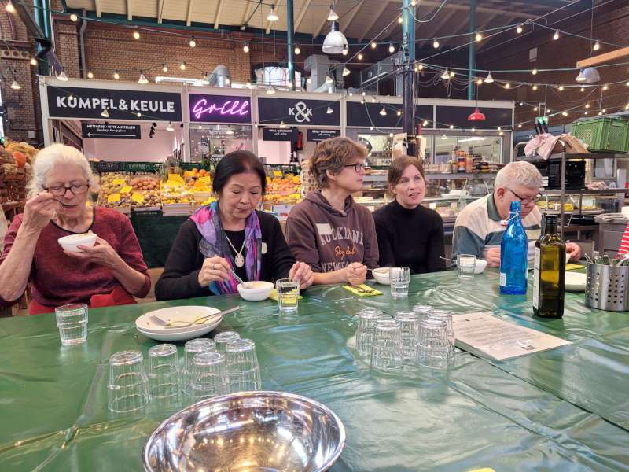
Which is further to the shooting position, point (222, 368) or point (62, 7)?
point (62, 7)

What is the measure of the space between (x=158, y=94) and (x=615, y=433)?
7.49m

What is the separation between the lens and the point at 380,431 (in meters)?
0.81

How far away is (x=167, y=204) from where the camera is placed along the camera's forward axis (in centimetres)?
443

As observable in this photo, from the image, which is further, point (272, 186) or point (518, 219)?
point (272, 186)

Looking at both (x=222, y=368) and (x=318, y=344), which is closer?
(x=222, y=368)

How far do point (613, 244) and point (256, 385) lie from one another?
17.5ft

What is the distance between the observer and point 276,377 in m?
1.04

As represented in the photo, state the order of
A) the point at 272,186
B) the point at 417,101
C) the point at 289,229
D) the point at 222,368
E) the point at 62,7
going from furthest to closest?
the point at 62,7, the point at 417,101, the point at 272,186, the point at 289,229, the point at 222,368

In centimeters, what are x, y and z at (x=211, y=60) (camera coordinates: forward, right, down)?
(1443, -354, -604)

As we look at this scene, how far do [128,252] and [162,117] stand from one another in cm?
550

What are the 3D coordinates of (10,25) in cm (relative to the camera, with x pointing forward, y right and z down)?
(1127, -820, -567)

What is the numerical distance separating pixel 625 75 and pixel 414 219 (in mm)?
12611

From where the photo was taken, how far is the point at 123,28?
520 inches

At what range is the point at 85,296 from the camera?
6.51 ft

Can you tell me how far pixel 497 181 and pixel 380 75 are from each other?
11.1 m

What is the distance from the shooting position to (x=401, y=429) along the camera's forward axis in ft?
2.68

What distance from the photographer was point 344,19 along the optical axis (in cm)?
1309

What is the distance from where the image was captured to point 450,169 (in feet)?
19.3

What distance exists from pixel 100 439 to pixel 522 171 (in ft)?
8.24

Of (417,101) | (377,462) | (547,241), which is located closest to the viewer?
(377,462)

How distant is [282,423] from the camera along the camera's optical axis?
81 centimetres

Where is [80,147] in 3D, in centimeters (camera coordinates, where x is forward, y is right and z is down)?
(1367, -765, -289)
